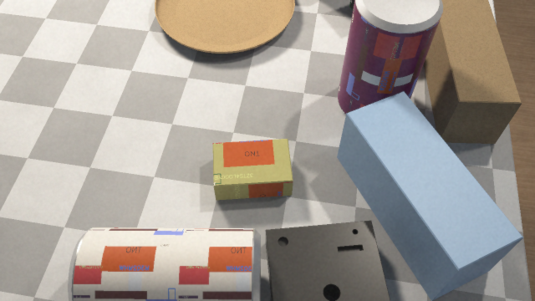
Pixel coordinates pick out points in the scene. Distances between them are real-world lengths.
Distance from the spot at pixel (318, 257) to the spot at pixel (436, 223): 9 centimeters
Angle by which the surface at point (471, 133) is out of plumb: 0 degrees
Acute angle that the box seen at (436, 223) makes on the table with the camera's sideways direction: 65 degrees
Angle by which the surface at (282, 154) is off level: 0 degrees
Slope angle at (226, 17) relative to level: 0 degrees
